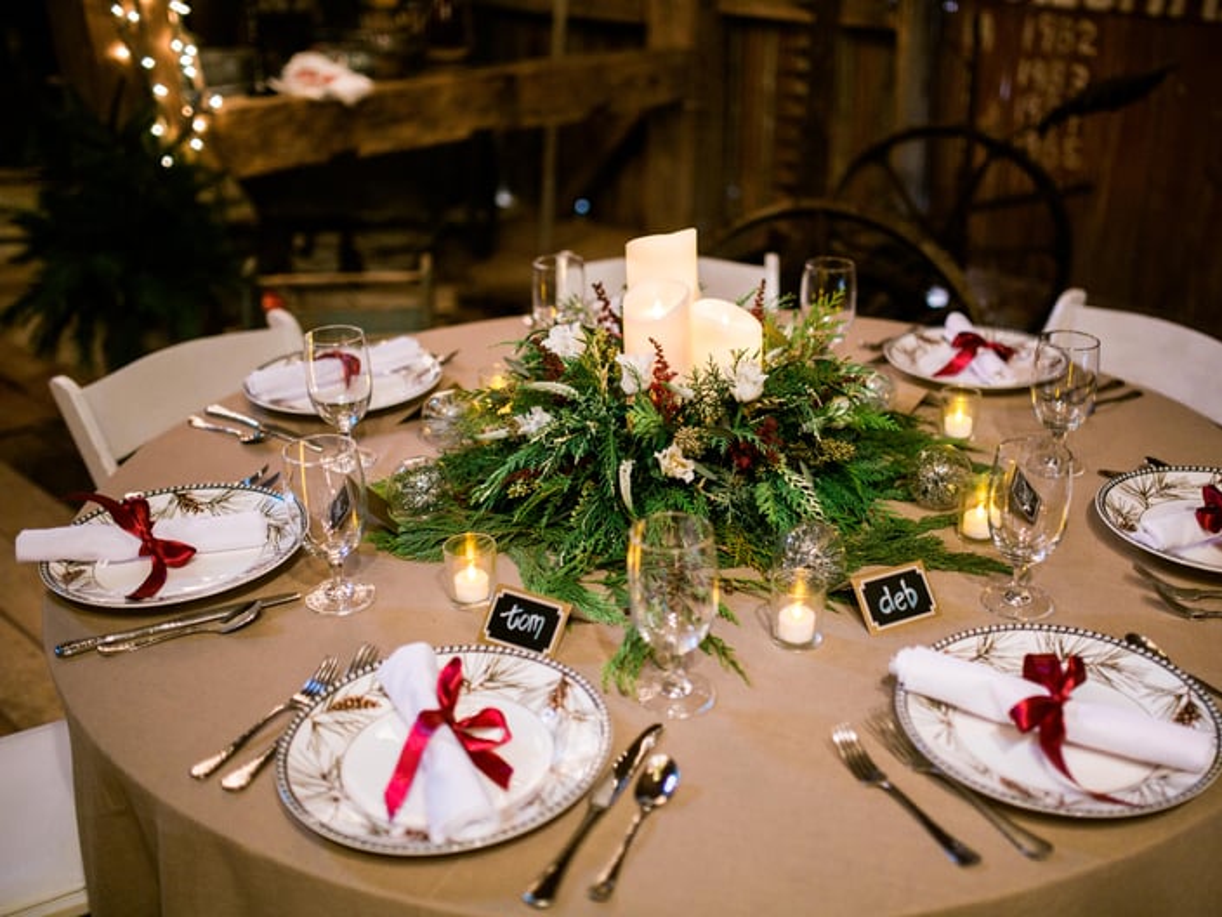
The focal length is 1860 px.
How far back from the lens is the silver knife seen at x=169, y=626? -> 5.5 ft
State how much farther from the camera the greenery garland on table seen at x=676, y=455 is than the white folded napkin seen at x=1077, y=712. -> 0.8 ft
In terms of distance from the camera, does the silver rimmed charger plate seen at x=377, y=733 exceed the point at x=1019, y=575? -> nope
Calculate the distance from the white folded napkin seen at x=1077, y=712 to the point at x=880, y=735. -> 0.5 ft
Estimate how far from the lens the point at x=238, y=539 is. -> 5.9 ft
For this image, determine the depth of the point at x=407, y=367. -> 7.4 ft
